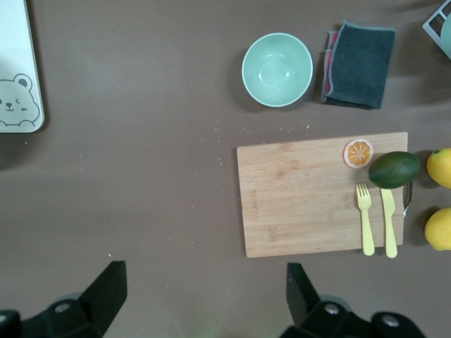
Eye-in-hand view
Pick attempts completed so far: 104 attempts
What's the image-vertical offset of the green bowl near <277, 69> from the gripper's line in the wrist camera (inches)?
Answer:
8.0 inches up.
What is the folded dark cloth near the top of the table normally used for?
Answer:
Wiping or drying things
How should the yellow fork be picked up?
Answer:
Grip it by the handle
What is the lateral distance, with direction, from the gripper tips to the cutting board near <303, 201> (inches)?
Answer:
Maybe 6.6 inches right.
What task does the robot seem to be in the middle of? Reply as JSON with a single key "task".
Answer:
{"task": "handling or tidying kitchen items on a table"}
State whether the green bowl near <277, 69> appears left or right of the gripper.
Answer:
Right, I think.
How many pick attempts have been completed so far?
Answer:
104 attempts
